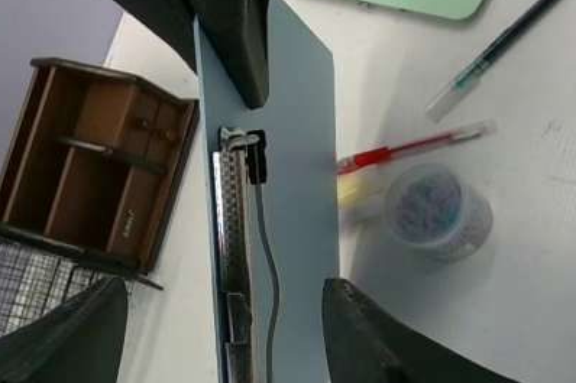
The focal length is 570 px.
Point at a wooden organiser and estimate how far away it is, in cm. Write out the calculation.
Location: (97, 156)
Endpoints: (13, 138), (176, 186)
Size in the image = √((176 − 13)² + (186 − 138)²) = 170 px
True size ≈ 18.2 cm
Depth = focal length × true size / size in the image = 570 × 18.2 / 170 = 61.0 cm
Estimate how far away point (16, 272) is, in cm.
62.2
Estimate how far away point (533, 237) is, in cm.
37.9
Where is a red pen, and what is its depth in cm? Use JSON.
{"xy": [482, 127], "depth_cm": 41.8}
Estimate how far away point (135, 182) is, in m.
0.585
